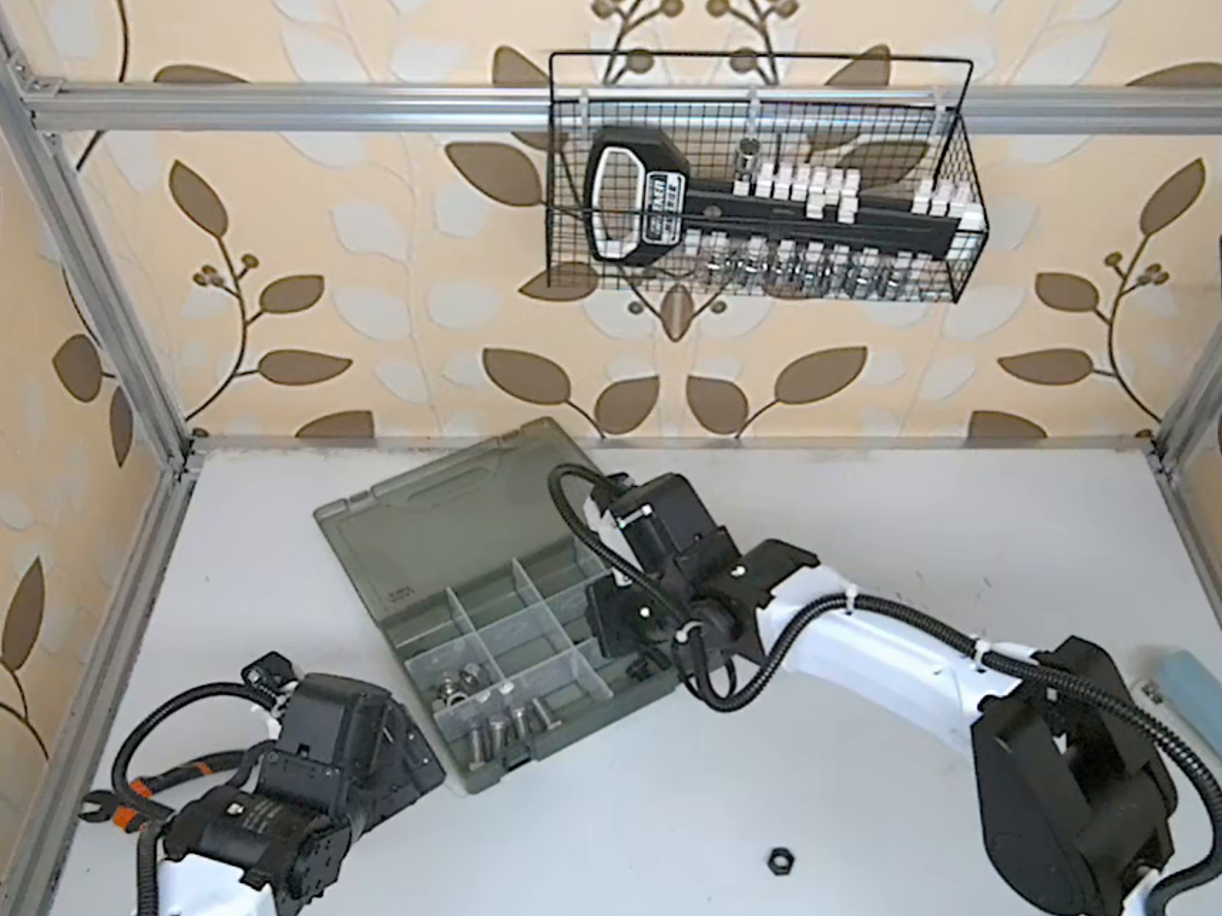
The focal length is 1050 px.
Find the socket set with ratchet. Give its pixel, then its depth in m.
(752, 228), 0.861 m
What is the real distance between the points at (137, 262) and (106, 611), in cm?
37.4
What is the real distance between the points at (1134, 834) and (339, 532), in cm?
83.6
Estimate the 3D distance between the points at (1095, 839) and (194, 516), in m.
0.979
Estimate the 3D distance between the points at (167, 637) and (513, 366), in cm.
46.7
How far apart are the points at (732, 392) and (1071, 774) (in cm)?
71.2
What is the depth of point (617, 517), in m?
0.776
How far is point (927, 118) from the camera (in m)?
0.922
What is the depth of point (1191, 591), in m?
1.099
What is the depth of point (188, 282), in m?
1.102
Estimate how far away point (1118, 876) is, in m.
0.560
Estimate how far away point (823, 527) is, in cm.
118.7
